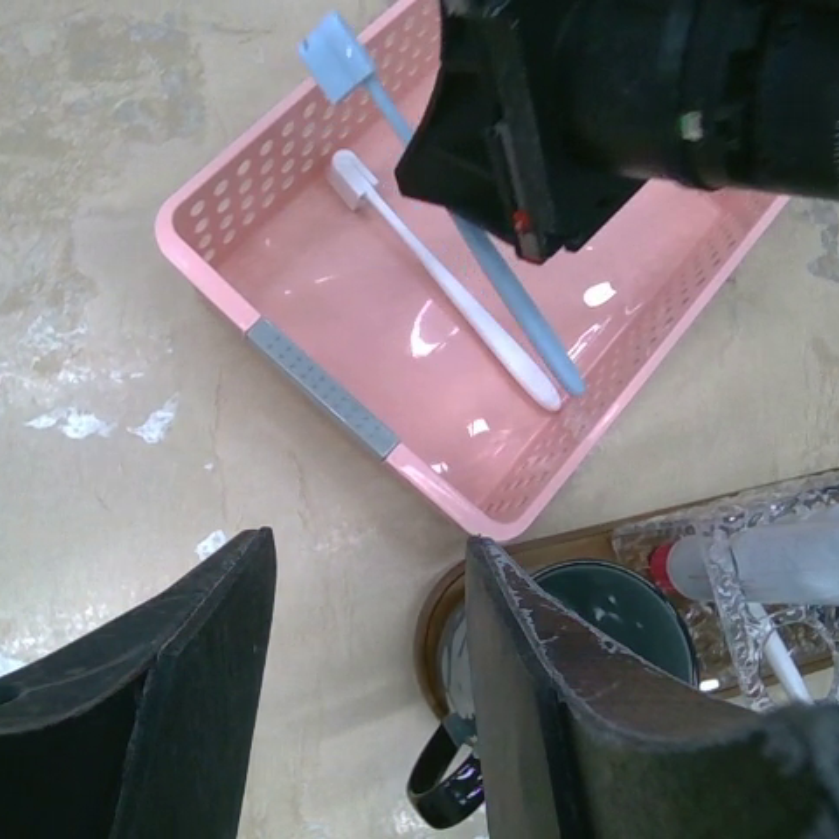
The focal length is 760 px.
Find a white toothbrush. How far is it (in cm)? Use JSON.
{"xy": [352, 179], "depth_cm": 40.8}
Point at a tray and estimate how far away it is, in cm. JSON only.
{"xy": [296, 263], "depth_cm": 41.4}
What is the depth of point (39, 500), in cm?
36.8
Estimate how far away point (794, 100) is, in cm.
16.4
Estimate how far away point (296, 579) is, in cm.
38.3
